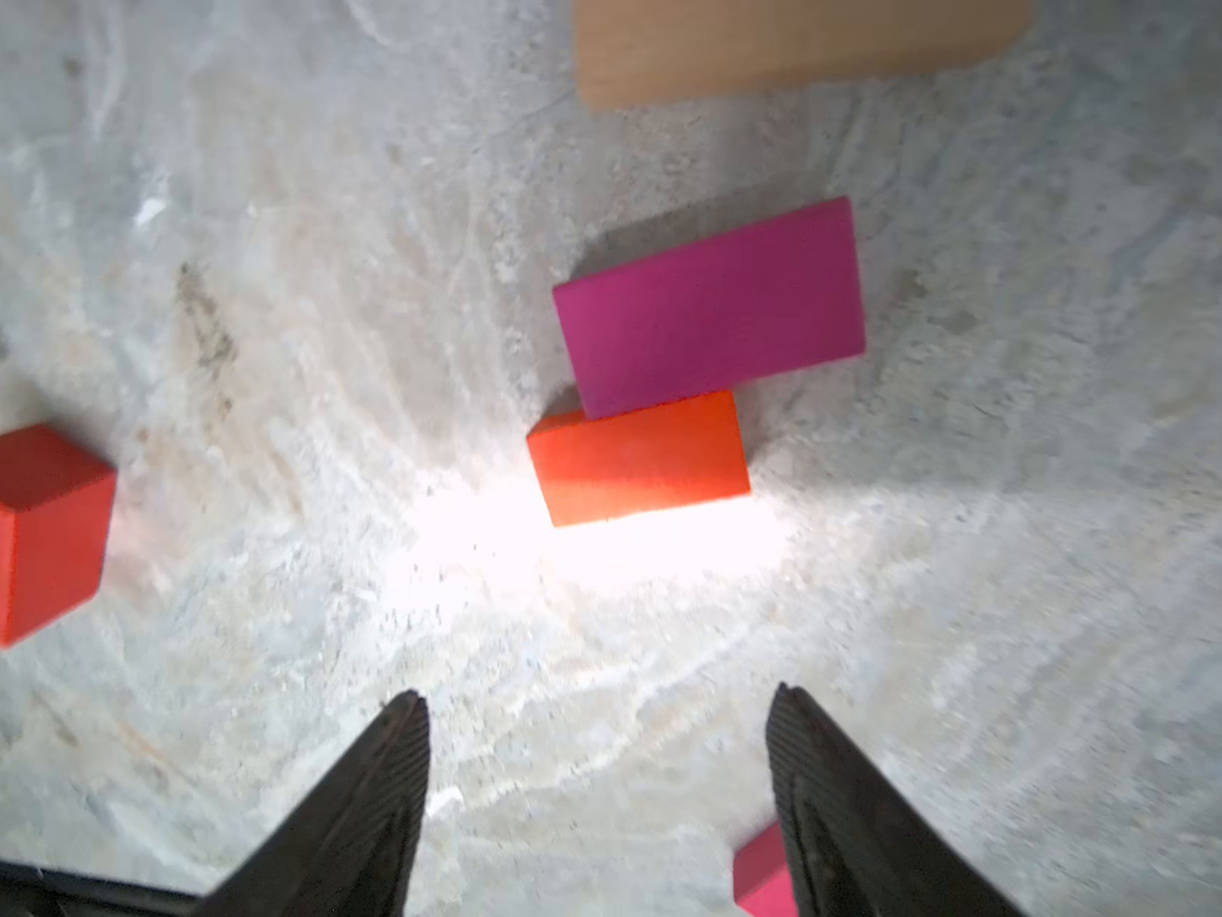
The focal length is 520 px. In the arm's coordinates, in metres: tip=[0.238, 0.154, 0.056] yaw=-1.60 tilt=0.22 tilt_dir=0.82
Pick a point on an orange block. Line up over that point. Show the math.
Orange block: at (638, 457)
Where the gripper would land: (631, 572)
Gap right in the picture ~ 0.003 m
Gap up in the picture ~ 0.039 m
Picture right, in the arm's axes = (cos(yaw), sin(yaw)) = (cos(-1.60), sin(-1.60)) = (-0.029, -1.000)
Picture up, in the arm's axes = (-sin(yaw), cos(yaw)) = (1.000, -0.029)
Move = gap right * picture right + gap up * picture up = 0.003 * (-0.029, -1.000) + 0.039 * (1.000, -0.029) = (0.039, -0.004) m
Target = tip + move = (0.238, 0.154) + (0.039, -0.004) = (0.277, 0.150) m
Distance to move = sqrt(0.039**2 + (-0.004)**2) = 0.039 m
Lined up to begin with (within 0.02 m)? 0.039 >= 0.02, so no
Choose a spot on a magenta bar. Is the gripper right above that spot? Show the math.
Magenta bar: at (713, 306)
Where the gripper would land: (631, 572)
Gap right in the picture ~ 0.018 m
Gap up in the picture ~ 0.072 m
Picture right, in the arm's axes = (cos(yaw), sin(yaw)) = (cos(-1.60), sin(-1.60)) = (-0.029, -1.000)
Picture up, in the arm's axes = (-sin(yaw), cos(yaw)) = (1.000, -0.029)
Move = gap right * picture right + gap up * picture up = 0.018 * (-0.029, -1.000) + 0.072 * (1.000, -0.029) = (0.071, -0.020) m
Target = tip + move = (0.238, 0.154) + (0.071, -0.020) = (0.309, 0.134) m
Distance to move = sqrt(0.071**2 + (-0.020)**2) = 0.074 m
Lined up (within 0.02 m)? 0.074 >= 0.02, so no
